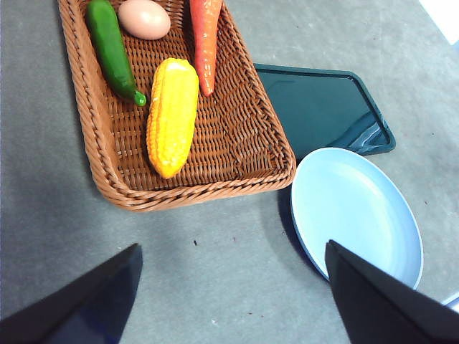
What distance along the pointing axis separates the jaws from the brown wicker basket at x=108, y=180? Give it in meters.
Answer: 0.121
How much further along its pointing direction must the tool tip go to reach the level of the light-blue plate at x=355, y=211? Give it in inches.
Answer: 11.3
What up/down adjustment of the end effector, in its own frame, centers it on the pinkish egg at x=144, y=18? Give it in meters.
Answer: 0.104 up
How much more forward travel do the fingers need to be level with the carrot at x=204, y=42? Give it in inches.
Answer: 12.2
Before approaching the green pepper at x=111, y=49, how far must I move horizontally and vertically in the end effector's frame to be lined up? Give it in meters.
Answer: 0.127 to the left; 0.071 up
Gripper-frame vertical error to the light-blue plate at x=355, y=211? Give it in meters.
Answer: 0.131 down
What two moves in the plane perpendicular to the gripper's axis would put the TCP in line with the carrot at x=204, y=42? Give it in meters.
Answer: 0.037 to the left; 0.080 up
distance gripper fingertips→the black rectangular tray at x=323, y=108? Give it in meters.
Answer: 0.430
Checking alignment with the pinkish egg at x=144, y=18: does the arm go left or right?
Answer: left
